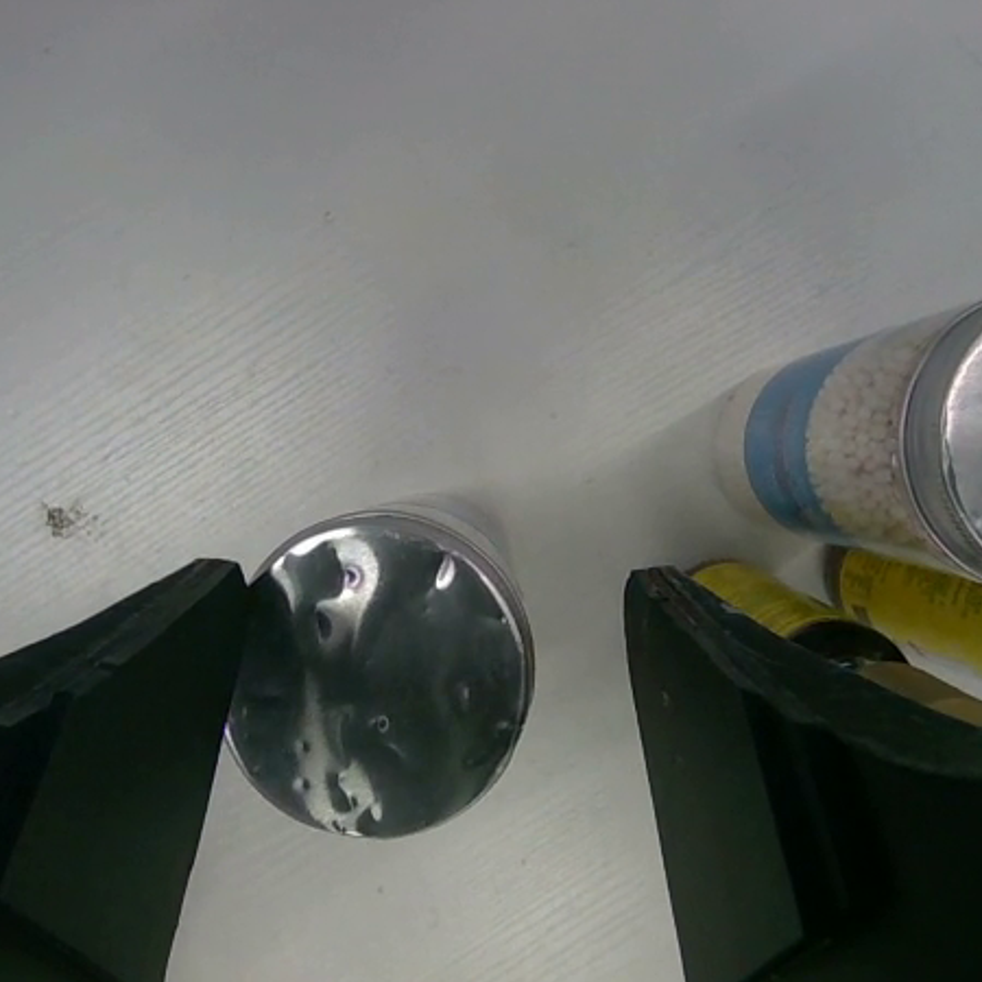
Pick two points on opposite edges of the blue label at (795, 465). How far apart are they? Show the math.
Physical size: about 4.7 cm
Endpoints: (791, 530), (802, 360)
Size in pixels = sqrt((802 - 791)^2 + (530 - 360)^2) = 170 px
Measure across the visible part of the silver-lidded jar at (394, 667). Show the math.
Physical size: about 4.9 cm
Endpoints: (246, 640), (531, 692)
Size in pixels = sqrt((531 - 246)^2 + (692 - 640)^2) = 290 px
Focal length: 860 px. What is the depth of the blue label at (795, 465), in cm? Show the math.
Depth = focal length * physical size / size in pixels = 860 * 4.7 / 170 = 23.8 cm
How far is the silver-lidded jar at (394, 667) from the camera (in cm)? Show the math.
Depth = focal length * physical size / size in pixels = 860 * 4.9 / 290 = 14.5 cm
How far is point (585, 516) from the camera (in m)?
0.292
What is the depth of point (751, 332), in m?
0.290
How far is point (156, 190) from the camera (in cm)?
29.2
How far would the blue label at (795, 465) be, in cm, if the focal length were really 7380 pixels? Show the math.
Depth = focal length * physical size / size in pixels = 7380 * 4.7 / 170 = 204.0 cm
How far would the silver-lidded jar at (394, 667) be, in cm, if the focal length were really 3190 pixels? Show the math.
Depth = focal length * physical size / size in pixels = 3190 * 4.9 / 290 = 53.9 cm
